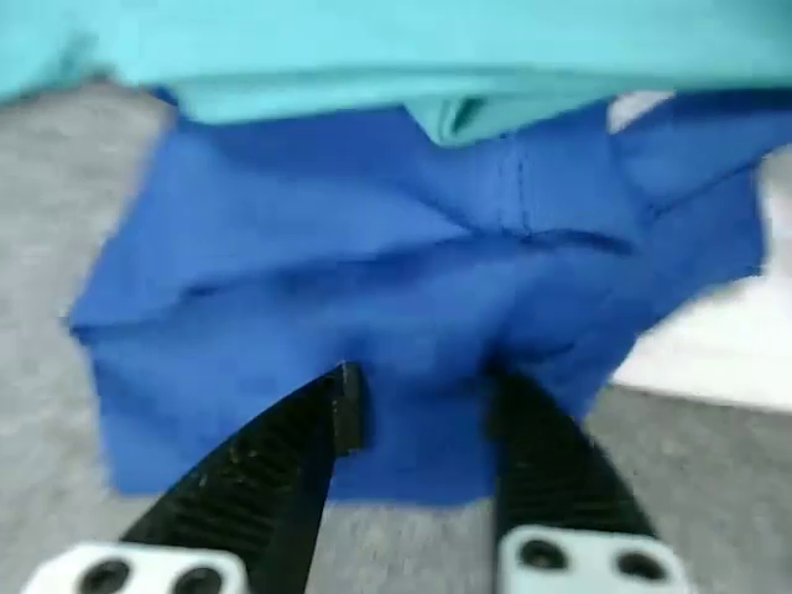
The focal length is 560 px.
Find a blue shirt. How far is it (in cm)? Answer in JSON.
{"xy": [371, 285], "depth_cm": 12.5}
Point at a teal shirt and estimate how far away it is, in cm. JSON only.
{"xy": [408, 51], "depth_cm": 10.4}
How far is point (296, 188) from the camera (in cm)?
12.1
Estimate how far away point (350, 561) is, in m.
0.144
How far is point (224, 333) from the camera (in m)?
0.129
